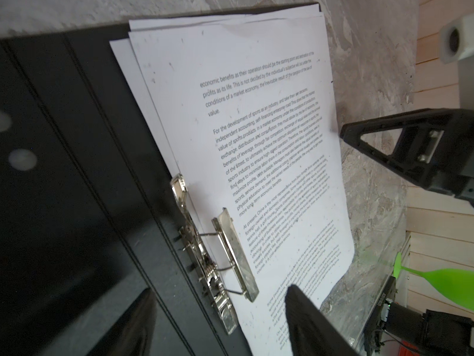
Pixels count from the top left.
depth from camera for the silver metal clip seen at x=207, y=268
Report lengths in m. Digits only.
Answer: 0.133
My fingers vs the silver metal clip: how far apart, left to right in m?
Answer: left by 0.007
